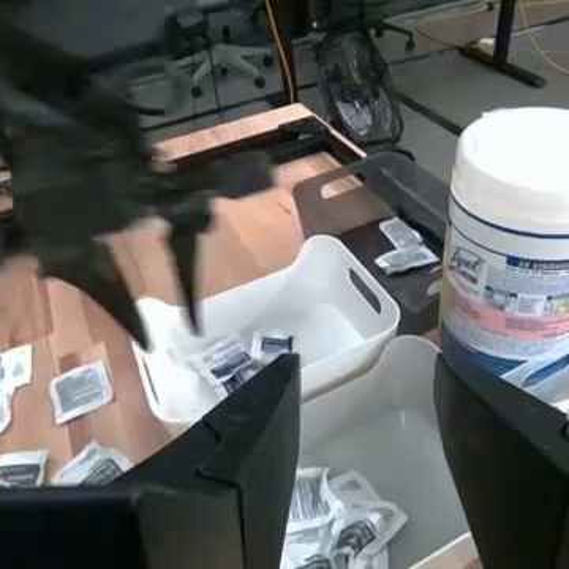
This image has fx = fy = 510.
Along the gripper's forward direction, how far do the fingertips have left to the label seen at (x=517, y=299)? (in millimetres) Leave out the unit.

205

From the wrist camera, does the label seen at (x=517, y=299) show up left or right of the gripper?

right

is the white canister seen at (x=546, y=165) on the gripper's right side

yes

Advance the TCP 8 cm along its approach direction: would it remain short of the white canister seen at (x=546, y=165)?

yes

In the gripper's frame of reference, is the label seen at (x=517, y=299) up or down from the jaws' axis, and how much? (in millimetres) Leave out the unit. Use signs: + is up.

-67

